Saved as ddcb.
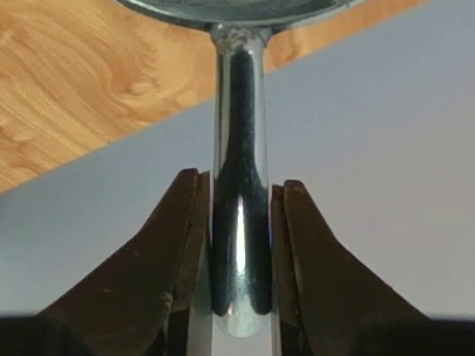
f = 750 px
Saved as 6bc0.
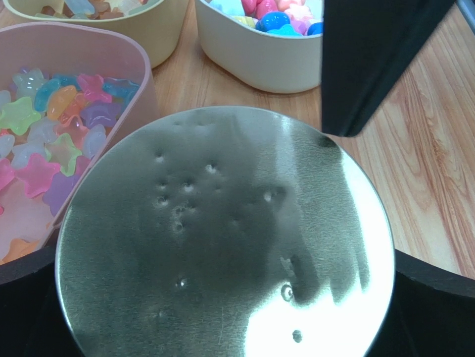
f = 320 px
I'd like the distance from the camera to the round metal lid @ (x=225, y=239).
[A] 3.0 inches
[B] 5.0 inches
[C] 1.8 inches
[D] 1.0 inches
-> A
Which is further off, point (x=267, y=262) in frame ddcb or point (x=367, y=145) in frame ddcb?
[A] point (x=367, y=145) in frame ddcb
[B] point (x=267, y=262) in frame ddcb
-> A
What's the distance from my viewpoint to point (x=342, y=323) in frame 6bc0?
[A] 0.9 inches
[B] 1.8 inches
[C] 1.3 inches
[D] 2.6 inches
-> D
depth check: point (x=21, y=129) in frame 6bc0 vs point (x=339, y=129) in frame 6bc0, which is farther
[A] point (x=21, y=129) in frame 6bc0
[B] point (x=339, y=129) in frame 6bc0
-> A
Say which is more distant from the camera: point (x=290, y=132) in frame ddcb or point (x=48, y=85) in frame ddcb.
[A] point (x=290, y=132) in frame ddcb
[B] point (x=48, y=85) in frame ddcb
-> A
